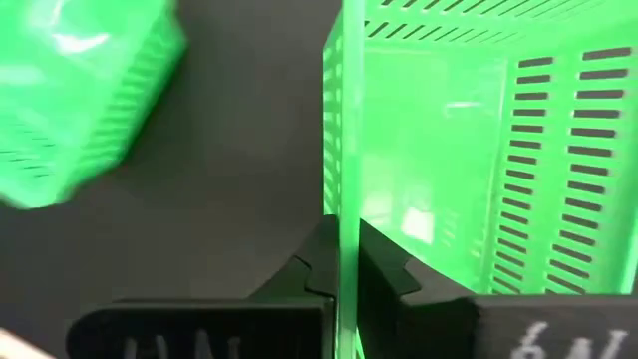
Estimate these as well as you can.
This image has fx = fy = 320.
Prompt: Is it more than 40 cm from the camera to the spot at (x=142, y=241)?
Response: nope

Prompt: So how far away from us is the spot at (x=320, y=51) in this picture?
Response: About 19 cm from the camera.

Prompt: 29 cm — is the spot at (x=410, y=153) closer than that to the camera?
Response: yep

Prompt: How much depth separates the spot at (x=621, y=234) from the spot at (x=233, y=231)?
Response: It's 7 cm deeper.

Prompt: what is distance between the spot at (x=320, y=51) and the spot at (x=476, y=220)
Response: Close to 14 cm.

